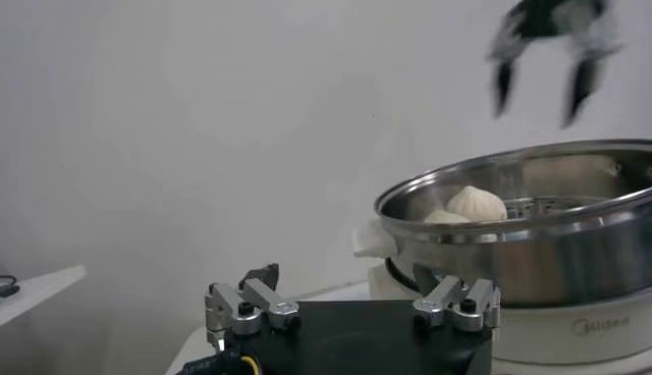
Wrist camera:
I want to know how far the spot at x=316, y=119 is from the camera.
0.644 meters
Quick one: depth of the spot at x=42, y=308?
0.677 meters
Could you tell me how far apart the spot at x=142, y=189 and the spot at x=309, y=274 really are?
0.371 meters
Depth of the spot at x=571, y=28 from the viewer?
0.294 meters
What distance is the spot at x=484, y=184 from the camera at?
0.484 meters
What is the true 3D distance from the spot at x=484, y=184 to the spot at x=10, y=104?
0.829 meters
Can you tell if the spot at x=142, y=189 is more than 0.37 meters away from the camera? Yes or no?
yes
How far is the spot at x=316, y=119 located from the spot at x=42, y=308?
0.676 meters
